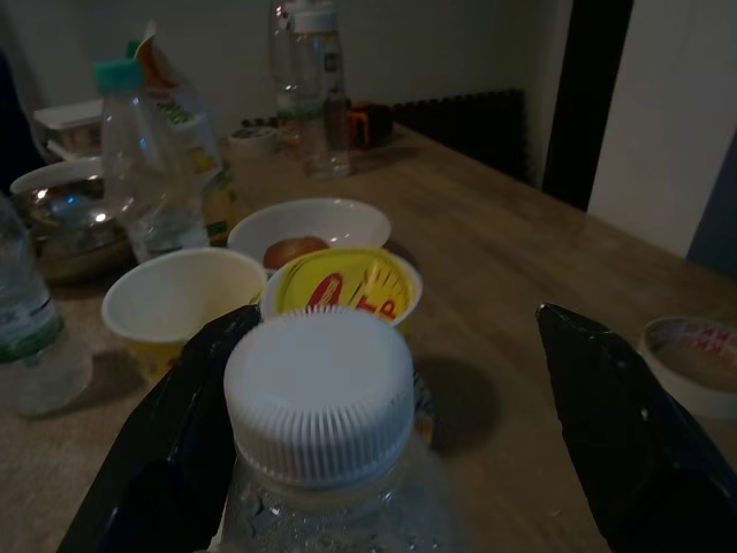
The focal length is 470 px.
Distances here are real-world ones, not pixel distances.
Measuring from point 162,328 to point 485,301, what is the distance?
0.885 feet

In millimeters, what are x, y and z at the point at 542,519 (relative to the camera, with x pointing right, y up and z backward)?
(94, -135, -253)

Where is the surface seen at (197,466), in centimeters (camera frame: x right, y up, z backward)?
(-2.6, -2.8, -6.8)

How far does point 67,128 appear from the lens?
2.387ft

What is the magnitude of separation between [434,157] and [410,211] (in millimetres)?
217

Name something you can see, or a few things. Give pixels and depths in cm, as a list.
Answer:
- paper cup [184,305]: 30.5 cm
- white ribbed cap [319,386]: 6.7 cm

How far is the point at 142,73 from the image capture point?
322mm

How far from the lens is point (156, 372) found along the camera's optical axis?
0.258 metres

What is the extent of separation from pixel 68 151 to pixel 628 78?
807mm

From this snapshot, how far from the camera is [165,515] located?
65mm

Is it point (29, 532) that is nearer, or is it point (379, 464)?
point (379, 464)

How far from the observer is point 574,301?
1.371 ft

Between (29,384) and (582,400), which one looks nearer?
(582,400)

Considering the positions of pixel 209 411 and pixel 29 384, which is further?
pixel 29 384

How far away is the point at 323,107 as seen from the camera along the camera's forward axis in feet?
2.185

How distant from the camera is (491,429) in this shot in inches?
12.05

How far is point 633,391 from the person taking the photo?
2.87 inches

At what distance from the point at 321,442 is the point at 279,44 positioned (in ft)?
2.213
